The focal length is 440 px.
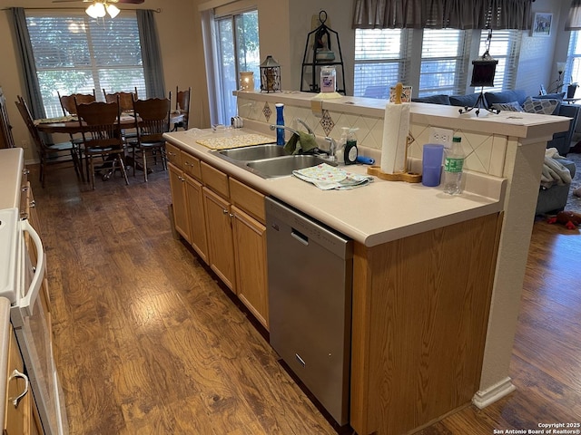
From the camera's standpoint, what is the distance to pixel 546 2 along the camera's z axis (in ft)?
23.0

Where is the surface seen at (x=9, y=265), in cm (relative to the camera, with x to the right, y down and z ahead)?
(-80, 14, 123)

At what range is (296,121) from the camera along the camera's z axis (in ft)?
9.04

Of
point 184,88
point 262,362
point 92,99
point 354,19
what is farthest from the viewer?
point 184,88

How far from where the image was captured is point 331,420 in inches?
68.6

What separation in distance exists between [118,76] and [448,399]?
22.2 ft

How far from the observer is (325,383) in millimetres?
1665

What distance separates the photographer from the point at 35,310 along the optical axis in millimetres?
1367

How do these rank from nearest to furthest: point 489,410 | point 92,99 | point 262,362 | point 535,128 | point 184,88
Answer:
point 535,128 < point 489,410 < point 262,362 < point 92,99 < point 184,88

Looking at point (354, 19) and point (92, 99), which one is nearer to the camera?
point (354, 19)

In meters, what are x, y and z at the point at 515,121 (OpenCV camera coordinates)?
(0.76, -0.33, 1.48)

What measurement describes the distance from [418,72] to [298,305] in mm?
5374

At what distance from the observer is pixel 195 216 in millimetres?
2939

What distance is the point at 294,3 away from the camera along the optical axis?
474cm

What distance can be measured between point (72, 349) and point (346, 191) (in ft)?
5.38

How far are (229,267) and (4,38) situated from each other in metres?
5.72

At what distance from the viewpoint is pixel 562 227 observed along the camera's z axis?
11.9 ft

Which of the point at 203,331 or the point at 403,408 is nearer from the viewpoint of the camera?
the point at 403,408

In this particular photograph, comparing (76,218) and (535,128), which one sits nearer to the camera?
(535,128)

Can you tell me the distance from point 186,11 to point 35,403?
23.1 ft

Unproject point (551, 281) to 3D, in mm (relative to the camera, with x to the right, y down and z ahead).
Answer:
(1645, 403, 2746)

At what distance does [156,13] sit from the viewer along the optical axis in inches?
268

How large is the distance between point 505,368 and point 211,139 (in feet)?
7.30
